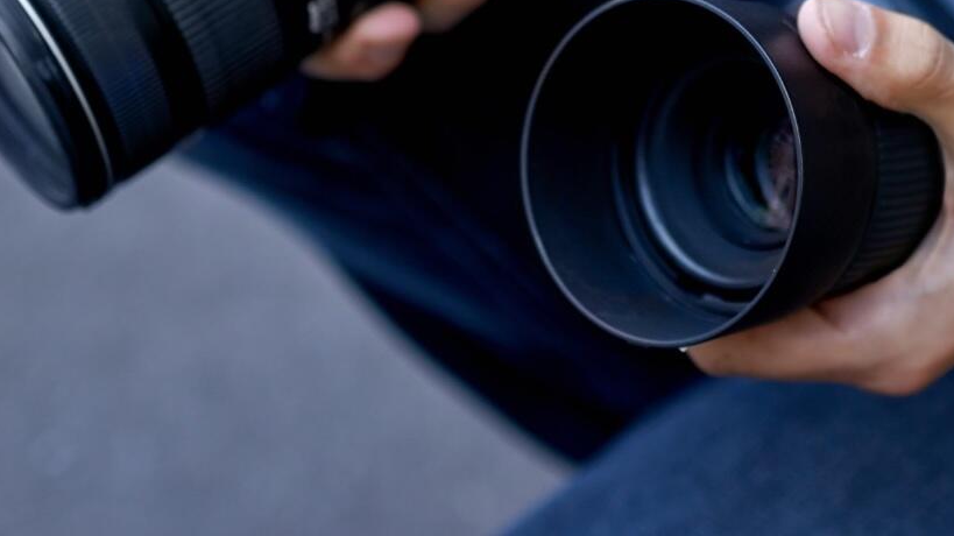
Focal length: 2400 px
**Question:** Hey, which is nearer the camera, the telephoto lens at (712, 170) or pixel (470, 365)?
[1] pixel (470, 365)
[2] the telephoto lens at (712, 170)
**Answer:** 2

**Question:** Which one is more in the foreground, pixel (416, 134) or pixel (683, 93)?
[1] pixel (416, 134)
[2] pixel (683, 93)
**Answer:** 2

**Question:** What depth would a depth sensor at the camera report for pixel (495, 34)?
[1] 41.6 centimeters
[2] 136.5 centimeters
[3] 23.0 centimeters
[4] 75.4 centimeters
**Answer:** 4

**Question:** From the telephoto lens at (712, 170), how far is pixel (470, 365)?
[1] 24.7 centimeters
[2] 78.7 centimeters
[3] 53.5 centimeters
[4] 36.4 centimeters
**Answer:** 1

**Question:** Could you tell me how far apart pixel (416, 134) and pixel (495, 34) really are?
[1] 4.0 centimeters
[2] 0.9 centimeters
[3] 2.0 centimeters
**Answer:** 1

